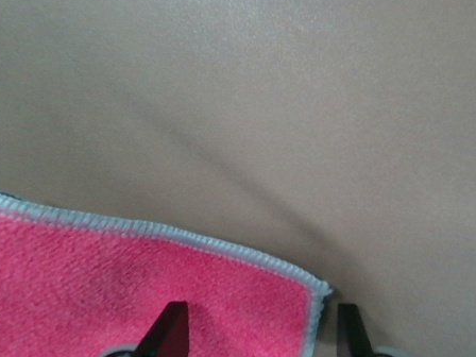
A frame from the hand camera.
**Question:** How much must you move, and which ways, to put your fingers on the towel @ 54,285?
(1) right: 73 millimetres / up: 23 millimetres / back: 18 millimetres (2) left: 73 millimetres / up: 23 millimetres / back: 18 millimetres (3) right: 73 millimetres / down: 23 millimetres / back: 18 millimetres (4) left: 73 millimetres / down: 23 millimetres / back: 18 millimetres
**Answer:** (2)

